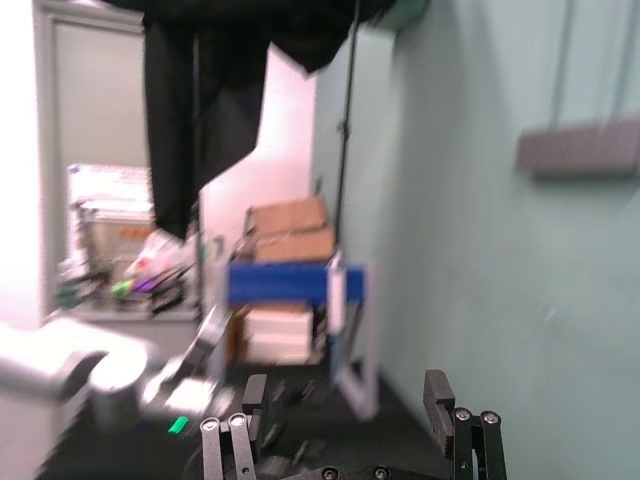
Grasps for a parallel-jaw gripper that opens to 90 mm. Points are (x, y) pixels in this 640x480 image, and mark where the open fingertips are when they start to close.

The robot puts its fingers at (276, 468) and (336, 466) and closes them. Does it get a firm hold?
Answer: Yes

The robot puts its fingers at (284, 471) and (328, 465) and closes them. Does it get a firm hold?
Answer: Yes

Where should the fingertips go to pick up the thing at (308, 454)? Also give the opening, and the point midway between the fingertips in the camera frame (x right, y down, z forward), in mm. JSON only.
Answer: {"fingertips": [[283, 471], [330, 466]], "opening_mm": 60, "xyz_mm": [-21, 276, 484]}

